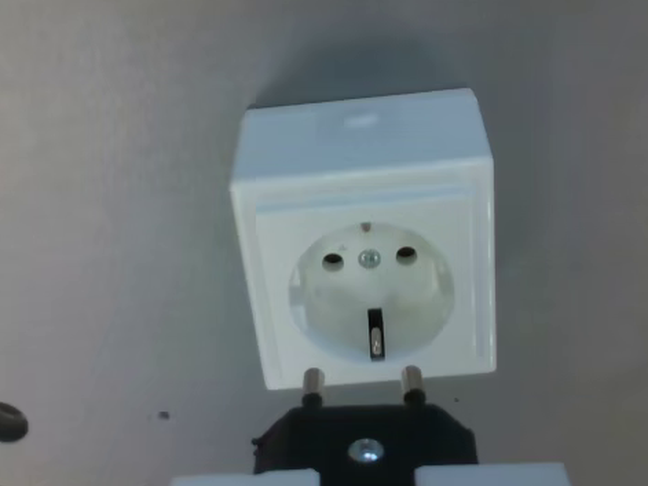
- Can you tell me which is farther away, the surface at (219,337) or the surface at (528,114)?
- The surface at (219,337)
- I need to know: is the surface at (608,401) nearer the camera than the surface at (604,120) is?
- No
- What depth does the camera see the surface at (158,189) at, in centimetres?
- 24.3 centimetres
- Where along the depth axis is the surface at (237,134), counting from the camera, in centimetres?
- 23.4 centimetres
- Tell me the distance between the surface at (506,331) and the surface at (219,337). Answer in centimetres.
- 9.2 centimetres
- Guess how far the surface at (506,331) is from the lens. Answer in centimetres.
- 26.4 centimetres
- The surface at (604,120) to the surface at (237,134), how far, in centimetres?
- 10.2 centimetres
